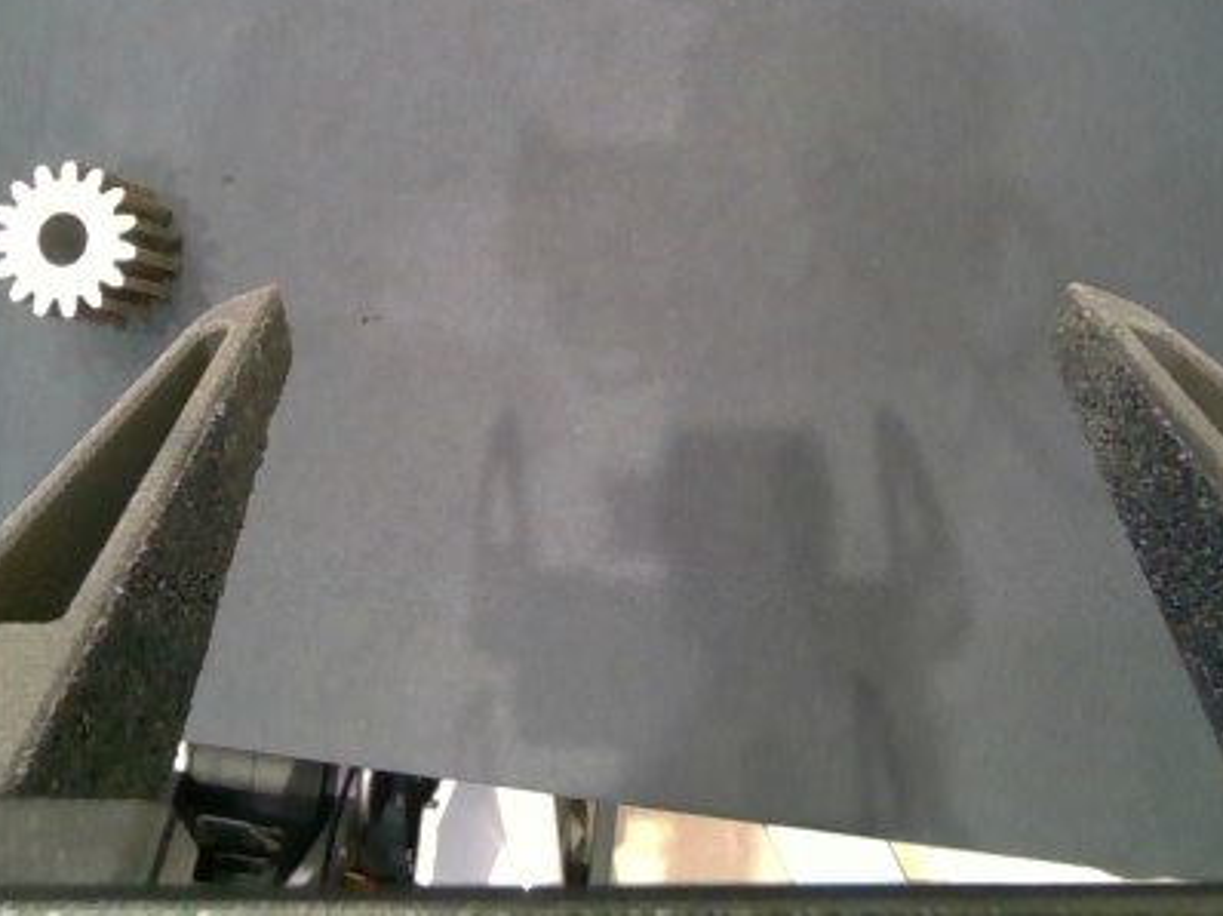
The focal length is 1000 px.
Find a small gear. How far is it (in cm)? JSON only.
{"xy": [90, 241], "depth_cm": 26.2}
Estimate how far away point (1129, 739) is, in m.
0.25
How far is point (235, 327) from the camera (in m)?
0.11
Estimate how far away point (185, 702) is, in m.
0.10
